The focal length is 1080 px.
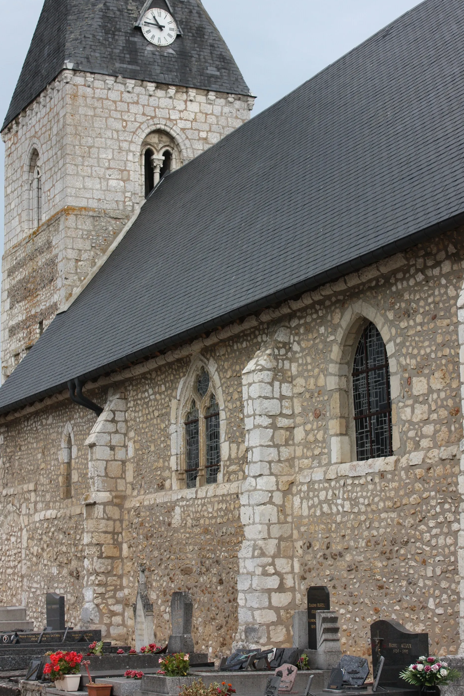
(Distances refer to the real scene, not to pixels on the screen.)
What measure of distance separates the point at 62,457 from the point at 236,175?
5708 millimetres

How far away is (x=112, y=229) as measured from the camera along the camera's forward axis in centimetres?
2183

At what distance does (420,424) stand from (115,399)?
7.20 m

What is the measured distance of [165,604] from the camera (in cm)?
1502

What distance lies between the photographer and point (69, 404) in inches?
736

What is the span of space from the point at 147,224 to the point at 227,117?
4.11 m

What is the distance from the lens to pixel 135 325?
16190mm

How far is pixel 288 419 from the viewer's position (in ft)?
41.6

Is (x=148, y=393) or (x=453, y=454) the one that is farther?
(x=148, y=393)

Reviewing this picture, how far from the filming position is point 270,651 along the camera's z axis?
34.6ft

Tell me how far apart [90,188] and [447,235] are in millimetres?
12677

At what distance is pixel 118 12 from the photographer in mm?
23348

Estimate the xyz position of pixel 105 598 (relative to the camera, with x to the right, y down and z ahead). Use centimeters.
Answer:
(-191, 378, 1627)

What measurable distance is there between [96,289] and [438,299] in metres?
10.9

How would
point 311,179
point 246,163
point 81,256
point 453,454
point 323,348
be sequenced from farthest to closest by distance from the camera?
point 81,256
point 246,163
point 311,179
point 323,348
point 453,454

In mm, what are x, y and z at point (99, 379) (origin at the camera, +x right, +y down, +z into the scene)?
(-2097, 504, 17055)

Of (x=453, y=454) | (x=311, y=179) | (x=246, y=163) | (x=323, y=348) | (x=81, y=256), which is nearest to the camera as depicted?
(x=453, y=454)

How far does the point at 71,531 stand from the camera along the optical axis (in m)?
18.1

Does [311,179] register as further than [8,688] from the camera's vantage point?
Yes

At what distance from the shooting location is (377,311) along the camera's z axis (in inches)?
449

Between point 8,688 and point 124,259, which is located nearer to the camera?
point 8,688

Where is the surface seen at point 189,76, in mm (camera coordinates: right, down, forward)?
(-924, -5898, 23283)

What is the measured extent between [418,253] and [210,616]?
5.73 m
